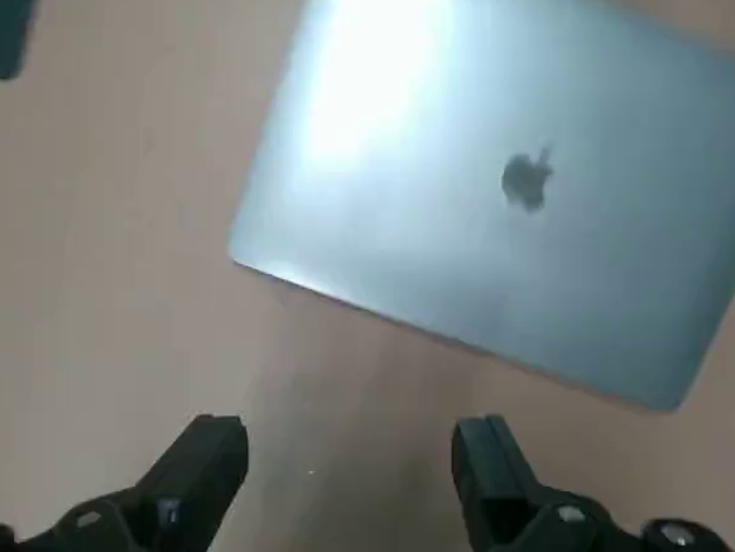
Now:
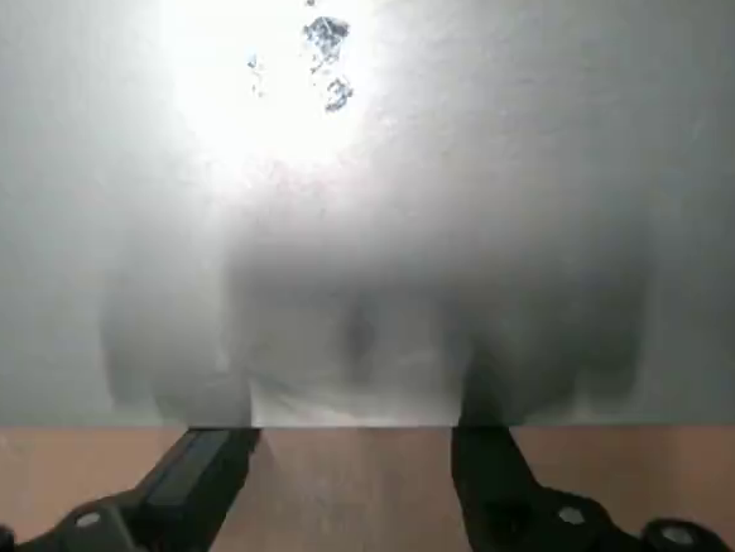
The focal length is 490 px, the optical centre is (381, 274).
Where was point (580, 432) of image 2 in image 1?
[580, 370]
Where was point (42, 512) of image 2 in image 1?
[304, 312]
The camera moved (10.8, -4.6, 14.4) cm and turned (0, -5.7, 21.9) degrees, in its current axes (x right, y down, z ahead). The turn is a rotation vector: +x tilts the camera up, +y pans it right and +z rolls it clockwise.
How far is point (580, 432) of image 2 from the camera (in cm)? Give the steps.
Same point in image 1: (580, 370)
Lens distortion: small
Without the rotation = (580, 370) rotated by (0, 5.7, -21.9) degrees = (661, 280)
Parallax in y = 280 - 432 = -152 px
Pixels from centre = 280 - 274 = 6 px
Depth = (focal length * move down - pixels from centre * move ahead) / parallax = (490 * (-4.6) - 6 * 14.4) / (-152) = (-2254 - 86.4) / (-152) = -2340.4 / (-152) = 15.4 cm
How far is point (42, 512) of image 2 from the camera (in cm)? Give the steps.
Same point in image 1: (304, 312)
Lens distortion: small
Without the rotation = (304, 312) rotated by (0, 5.7, -21.9) degrees = (372, 328)
Parallax in x = 372 - 42 = 330 px
Pixels from centre = 372 - 381 = -9 px
Depth = (focal length * move right - pixels from centre * move ahead) / parallax = (490 * 10.8 - (-9) * 14.4) / 330 = (5292 - (-129.6)) / 330 = 5421.6 / 330 = 16.4 cm
